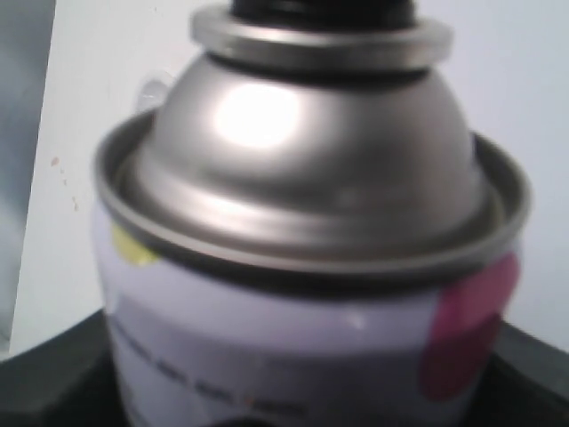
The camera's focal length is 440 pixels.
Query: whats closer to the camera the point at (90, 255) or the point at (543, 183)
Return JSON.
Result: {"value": "point at (543, 183)"}
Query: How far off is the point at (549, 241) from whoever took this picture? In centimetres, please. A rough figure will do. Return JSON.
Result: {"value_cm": 14}
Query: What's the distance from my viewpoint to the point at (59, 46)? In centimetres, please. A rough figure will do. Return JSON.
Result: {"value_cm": 44}
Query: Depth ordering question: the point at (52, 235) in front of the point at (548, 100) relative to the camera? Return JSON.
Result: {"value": false}
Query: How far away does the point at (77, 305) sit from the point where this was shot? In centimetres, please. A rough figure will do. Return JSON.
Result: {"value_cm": 46}
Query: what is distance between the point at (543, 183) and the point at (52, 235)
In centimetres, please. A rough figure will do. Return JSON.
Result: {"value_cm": 50}
